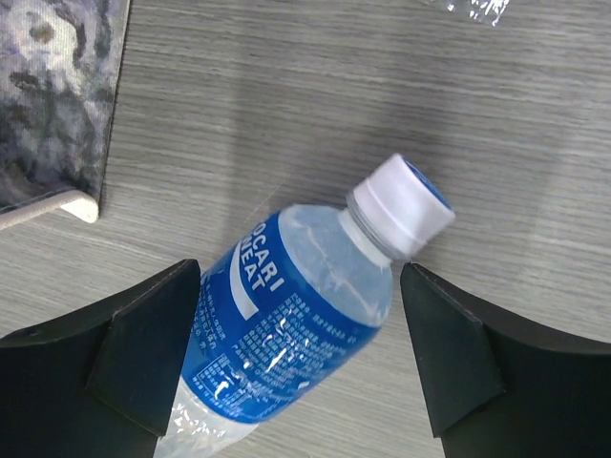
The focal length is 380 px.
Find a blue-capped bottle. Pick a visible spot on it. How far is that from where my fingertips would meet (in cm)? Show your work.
Where the fingertips would meet: at (299, 273), depth ≈ 14.9 cm
Blue-capped bottle: at (296, 298), depth ≈ 11.8 cm
Forward = object depth - fingertip depth = 11.8 - 14.9 = -3.1 cm
Right of the fingertips ≈ -0.1 cm
Down from the fingertips ≈ 0.4 cm
Straight-line distance = √(forward² + right² + down²) = √((-3.1)² + (-0.1)² + 0.4²) = 3.1 cm
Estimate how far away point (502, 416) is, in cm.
7.5
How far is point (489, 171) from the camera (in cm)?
15.0
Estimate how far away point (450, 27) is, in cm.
14.0
